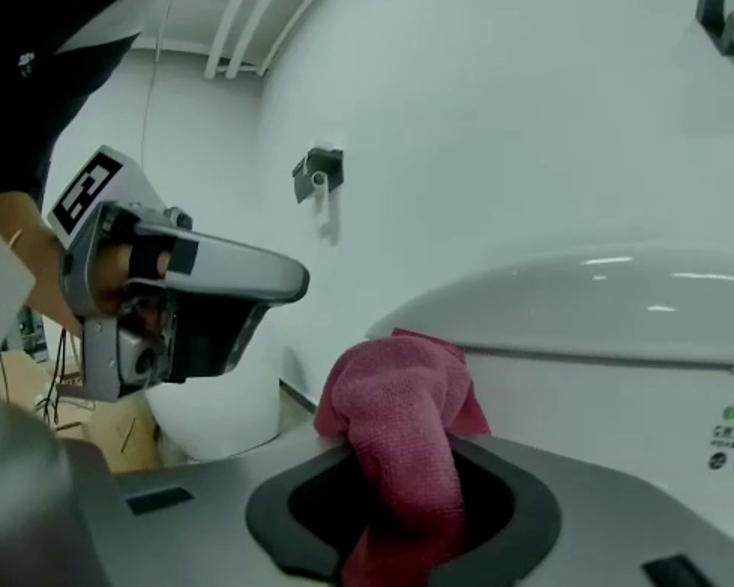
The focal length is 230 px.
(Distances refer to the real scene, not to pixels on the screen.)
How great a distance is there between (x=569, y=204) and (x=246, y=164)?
1938 mm

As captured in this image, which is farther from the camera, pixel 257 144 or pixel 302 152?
pixel 257 144

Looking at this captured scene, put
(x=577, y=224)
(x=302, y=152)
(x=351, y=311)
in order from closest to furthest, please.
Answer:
(x=577, y=224), (x=351, y=311), (x=302, y=152)

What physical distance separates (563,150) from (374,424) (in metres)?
0.45

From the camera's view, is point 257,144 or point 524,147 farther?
point 257,144

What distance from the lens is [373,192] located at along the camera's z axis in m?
0.60

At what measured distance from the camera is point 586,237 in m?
0.24

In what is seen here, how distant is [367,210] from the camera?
62.7 cm

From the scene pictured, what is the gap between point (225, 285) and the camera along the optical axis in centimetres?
10.9

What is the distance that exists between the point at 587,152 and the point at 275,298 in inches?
17.71

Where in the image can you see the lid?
(643,288)

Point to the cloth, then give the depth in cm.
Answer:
(400, 416), 7.7 cm

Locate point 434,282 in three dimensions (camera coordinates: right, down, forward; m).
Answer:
(0.145, -0.024, 0.475)

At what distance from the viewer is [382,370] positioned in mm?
95

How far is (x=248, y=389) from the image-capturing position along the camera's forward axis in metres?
0.90

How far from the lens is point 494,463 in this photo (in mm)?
56

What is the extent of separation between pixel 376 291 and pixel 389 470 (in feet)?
1.86

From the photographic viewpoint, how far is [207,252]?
10.6 cm

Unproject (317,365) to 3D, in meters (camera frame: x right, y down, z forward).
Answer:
(-0.232, 0.325, 1.008)
